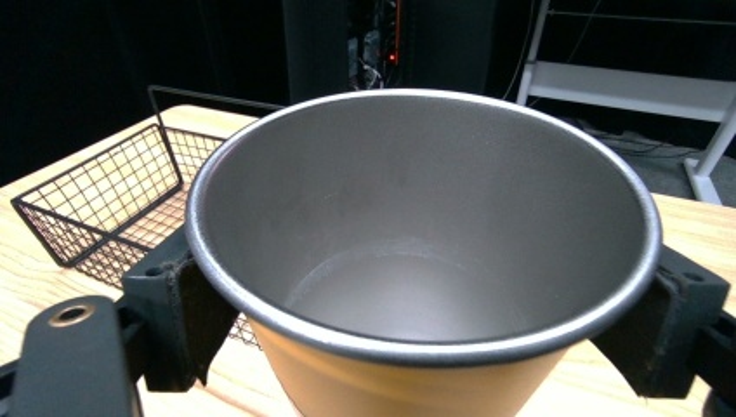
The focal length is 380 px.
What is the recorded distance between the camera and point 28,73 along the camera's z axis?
1.045 metres

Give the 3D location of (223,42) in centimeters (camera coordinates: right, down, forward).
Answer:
(-56.5, -64.7, 146.9)

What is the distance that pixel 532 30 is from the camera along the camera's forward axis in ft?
5.296

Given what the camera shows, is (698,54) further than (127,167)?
Yes

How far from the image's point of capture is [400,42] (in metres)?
1.928

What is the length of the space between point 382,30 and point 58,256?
5.980 ft

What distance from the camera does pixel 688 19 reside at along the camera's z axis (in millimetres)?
1466

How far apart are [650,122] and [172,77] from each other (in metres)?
2.115

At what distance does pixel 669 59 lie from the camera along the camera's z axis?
5.148 feet

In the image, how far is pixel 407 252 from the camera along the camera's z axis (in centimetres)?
12.6

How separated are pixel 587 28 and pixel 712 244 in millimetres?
1644

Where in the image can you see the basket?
[103, 209]

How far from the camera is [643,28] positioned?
154.8 centimetres

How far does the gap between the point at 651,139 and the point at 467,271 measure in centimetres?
220.2

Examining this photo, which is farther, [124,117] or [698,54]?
[698,54]

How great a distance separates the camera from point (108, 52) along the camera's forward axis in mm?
1188

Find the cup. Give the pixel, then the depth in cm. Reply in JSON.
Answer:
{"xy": [426, 261], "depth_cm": 12.4}

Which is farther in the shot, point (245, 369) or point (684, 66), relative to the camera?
point (684, 66)

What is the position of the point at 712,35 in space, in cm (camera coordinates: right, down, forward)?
(135.3, -67.6, 147.4)
